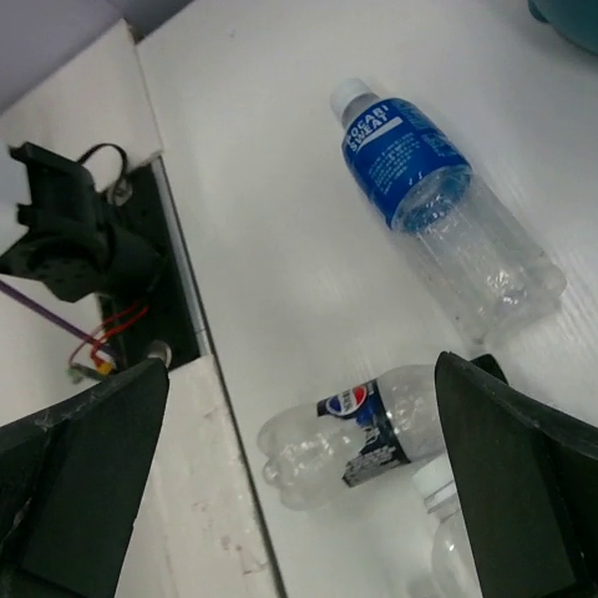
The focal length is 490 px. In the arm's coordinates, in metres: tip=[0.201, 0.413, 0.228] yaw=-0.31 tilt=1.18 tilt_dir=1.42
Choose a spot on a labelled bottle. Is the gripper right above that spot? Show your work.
Labelled bottle: pixel (493, 279)
Going straight down, the gripper lands at: (409, 400)
Gap right in the image ≈ 0.053 m
Gap up in the image ≈ 0.078 m
Image right, in the arm's axes = (cos(yaw), sin(yaw)) = (cos(-0.31), sin(-0.31)) = (0.952, -0.305)
Image up, in the arm's axes = (-sin(yaw), cos(yaw)) = (0.305, 0.952)
Move = gap right * image right + gap up * image up = 0.053 * (0.952, -0.305) + 0.078 * (0.305, 0.952) = (0.074, 0.058) m
Target = tip + move = (0.201, 0.413) + (0.074, 0.058) = (0.275, 0.471) m
Distance to move = sqrt(0.074^2 + 0.058^2) = 0.094 m
Lined up (within 0.02 m)? 0.094 >= 0.02, so no
